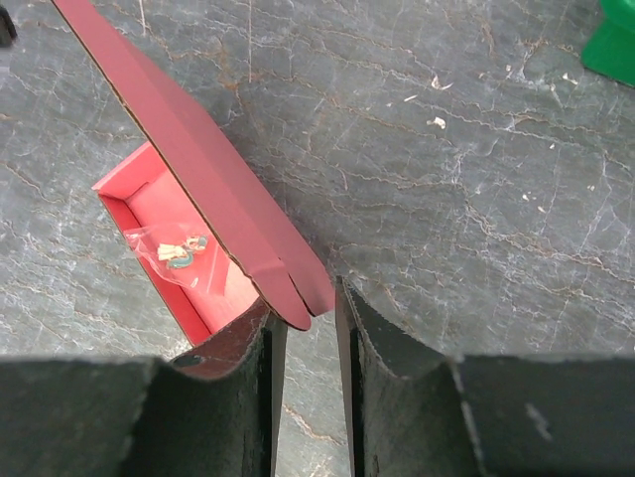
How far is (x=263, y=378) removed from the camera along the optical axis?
0.088m

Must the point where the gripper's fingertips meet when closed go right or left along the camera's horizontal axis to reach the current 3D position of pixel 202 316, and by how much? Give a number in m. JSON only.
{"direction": "left", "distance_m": 0.065}

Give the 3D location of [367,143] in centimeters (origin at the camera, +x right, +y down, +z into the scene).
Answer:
(3.1, -5.7, 23.3)

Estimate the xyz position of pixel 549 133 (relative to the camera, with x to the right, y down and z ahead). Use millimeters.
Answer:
(132, -60, 217)

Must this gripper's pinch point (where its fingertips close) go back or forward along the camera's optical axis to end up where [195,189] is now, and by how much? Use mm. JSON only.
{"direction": "back", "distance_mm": 35}

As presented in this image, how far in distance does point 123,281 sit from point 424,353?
0.219 m

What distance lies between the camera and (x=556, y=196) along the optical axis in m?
0.212

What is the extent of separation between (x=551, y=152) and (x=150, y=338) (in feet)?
0.848

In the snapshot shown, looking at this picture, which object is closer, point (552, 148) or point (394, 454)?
point (394, 454)

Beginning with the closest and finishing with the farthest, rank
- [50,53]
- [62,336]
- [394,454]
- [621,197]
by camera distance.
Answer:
[394,454]
[621,197]
[62,336]
[50,53]

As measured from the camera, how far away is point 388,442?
61mm

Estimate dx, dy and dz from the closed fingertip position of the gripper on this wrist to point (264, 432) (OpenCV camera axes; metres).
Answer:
(-0.010, 0.027, -0.059)

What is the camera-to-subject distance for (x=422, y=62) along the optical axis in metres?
0.235

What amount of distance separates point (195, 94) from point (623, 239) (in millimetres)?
266

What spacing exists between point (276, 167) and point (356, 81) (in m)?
0.073

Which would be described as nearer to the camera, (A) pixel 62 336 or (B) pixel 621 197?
(B) pixel 621 197

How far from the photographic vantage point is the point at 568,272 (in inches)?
8.09

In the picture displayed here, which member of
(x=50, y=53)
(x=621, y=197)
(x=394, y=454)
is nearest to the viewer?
(x=394, y=454)

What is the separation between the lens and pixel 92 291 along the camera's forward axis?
0.809 feet

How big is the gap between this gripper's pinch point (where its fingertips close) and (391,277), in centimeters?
8.3

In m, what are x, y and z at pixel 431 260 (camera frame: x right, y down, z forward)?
(0.065, 0.012, 0.217)

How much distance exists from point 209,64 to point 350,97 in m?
0.099

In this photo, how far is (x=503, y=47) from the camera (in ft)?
0.750

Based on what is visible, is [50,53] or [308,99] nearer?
[308,99]

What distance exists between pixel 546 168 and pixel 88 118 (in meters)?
0.294

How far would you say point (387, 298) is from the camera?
0.218m

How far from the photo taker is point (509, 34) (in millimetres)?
229
